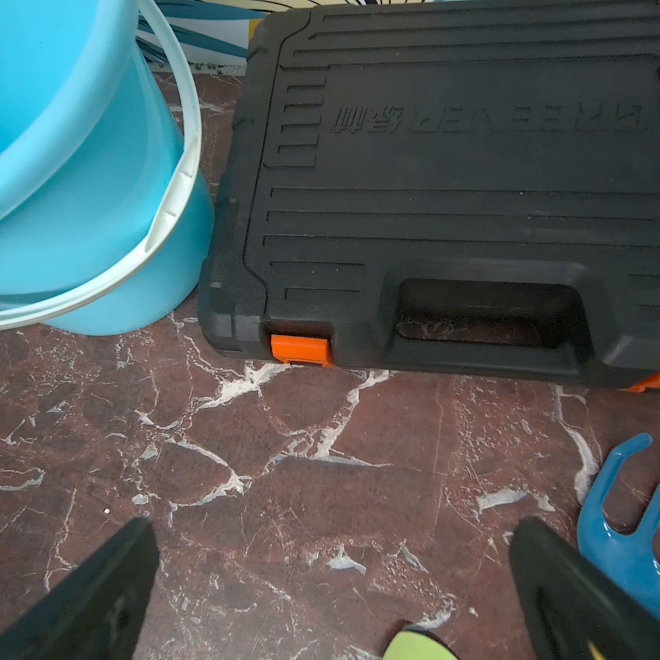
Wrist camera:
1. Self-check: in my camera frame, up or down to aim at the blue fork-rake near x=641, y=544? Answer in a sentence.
Shift down, then it points at the blue fork-rake near x=641, y=544.
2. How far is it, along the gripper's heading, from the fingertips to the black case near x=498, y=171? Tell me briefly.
194 millimetres forward.
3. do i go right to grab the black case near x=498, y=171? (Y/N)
Y
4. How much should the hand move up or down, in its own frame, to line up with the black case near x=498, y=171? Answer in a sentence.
I'd say 64 millimetres up.
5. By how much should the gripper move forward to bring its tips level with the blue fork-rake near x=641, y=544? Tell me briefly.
Approximately 89 millimetres.
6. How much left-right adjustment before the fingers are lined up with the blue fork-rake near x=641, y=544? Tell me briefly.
193 millimetres right, more or less.
